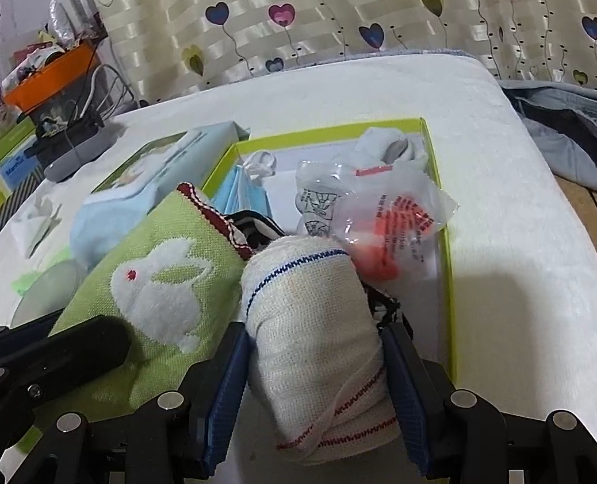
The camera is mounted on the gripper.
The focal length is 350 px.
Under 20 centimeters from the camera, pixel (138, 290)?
yep
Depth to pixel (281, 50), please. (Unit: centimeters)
~62.8 centimeters
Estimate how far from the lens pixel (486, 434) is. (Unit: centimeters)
~6.1 centimeters
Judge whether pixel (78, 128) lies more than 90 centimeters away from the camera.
nope
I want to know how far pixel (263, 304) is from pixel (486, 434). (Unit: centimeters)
~7.4 centimeters
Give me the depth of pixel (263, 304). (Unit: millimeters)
~109 millimeters
